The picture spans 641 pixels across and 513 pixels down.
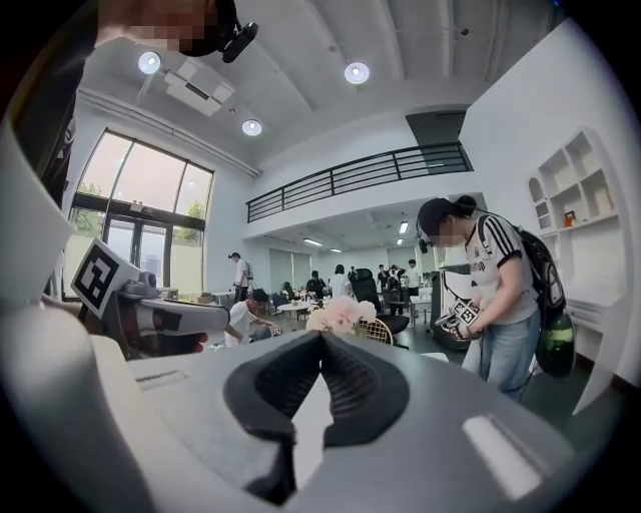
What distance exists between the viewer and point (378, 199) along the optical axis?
2926mm

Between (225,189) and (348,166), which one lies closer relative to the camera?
(348,166)

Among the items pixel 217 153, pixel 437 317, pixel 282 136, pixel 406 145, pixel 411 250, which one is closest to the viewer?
pixel 437 317

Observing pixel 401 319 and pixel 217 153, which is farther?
pixel 217 153

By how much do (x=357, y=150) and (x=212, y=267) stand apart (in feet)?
16.674

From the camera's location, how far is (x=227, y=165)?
4284 mm

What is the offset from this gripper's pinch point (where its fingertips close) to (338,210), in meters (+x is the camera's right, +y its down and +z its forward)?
(0.381, -1.082, 3.203)

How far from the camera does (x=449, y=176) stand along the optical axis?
2243mm

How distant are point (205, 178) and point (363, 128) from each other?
16.306 feet

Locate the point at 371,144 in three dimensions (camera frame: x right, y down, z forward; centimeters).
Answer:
(125.6, -283.2, 321.8)

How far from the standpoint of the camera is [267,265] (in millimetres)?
5818

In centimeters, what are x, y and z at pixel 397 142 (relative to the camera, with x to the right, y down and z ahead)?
(184.8, -278.1, 295.3)

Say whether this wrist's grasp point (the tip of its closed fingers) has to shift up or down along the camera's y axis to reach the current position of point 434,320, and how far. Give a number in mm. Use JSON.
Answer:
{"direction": "down", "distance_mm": 873}

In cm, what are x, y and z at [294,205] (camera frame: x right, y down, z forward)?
(-72.3, -138.8, 398.6)

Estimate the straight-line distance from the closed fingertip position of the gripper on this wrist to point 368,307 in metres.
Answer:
0.207

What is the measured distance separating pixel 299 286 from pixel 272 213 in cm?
375.4

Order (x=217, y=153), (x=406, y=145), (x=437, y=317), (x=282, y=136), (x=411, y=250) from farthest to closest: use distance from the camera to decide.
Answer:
(x=411, y=250) > (x=282, y=136) > (x=217, y=153) > (x=406, y=145) > (x=437, y=317)

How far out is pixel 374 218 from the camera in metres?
3.981

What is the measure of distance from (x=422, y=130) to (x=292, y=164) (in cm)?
415.4

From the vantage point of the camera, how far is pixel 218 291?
3903mm

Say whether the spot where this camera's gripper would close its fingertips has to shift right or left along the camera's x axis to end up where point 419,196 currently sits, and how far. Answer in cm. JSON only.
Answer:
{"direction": "right", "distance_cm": 191.7}

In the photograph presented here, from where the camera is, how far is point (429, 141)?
3.222m

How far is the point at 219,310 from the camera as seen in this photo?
169 millimetres

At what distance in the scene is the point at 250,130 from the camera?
3341mm

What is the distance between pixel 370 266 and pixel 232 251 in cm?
524.4

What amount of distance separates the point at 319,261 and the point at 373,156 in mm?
4899

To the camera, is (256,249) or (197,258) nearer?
(197,258)
